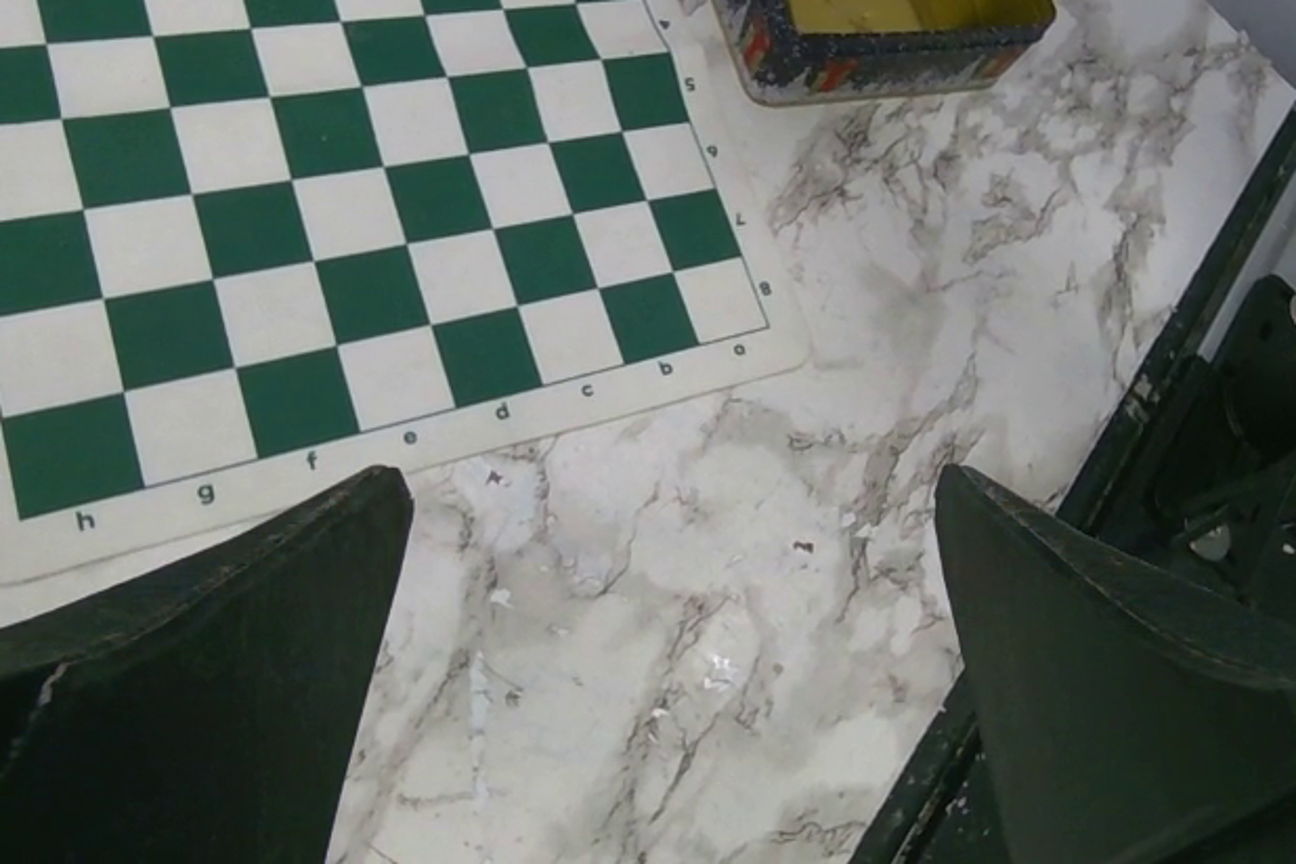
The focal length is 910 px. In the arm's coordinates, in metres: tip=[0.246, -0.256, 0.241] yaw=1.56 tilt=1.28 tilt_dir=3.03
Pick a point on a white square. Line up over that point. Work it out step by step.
White square: pixel (53, 355)
Going straight down, the gripper lands at: (498, 633)
Offset right in the image: about -0.165 m
Offset up in the image: about 0.089 m
Image right, in the arm's axes = (cos(yaw), sin(yaw)) = (cos(1.56), sin(1.56)) = (0.011, 1.000)
Image up, in the arm's axes = (-sin(yaw), cos(yaw)) = (-1.000, 0.011)
Move = offset right * image right + offset up * image up = -0.165 * (0.011, 1.000) + 0.089 * (-1.000, 0.011) = (-0.091, -0.164) m
Goal = tip + move = (0.246, -0.256) + (-0.091, -0.164) = (0.155, -0.420) m
Distance to move = sqrt((-0.091)^2 + (-0.164)^2) = 0.188 m
Lined up before moving (within 0.02 m)? 0.188 >= 0.02, so no
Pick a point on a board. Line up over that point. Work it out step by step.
Board: pixel (330, 229)
Going straight down, the gripper lands at: (498, 633)
Offset right in the image: about -0.082 m
Offset up in the image: about 0.155 m
Image right, in the arm's axes = (cos(yaw), sin(yaw)) = (cos(1.56), sin(1.56)) = (0.011, 1.000)
Image up, in the arm's axes = (-sin(yaw), cos(yaw)) = (-1.000, 0.011)
Move = offset right * image right + offset up * image up = -0.082 * (0.011, 1.000) + 0.155 * (-1.000, 0.011) = (-0.156, -0.080) m
Goal = tip + move = (0.246, -0.256) + (-0.156, -0.080) = (0.090, -0.336) m
Distance to move = sqrt((-0.156)^2 + (-0.080)^2) = 0.175 m
Lined up before moving (within 0.02 m)? 0.175 >= 0.02, so no
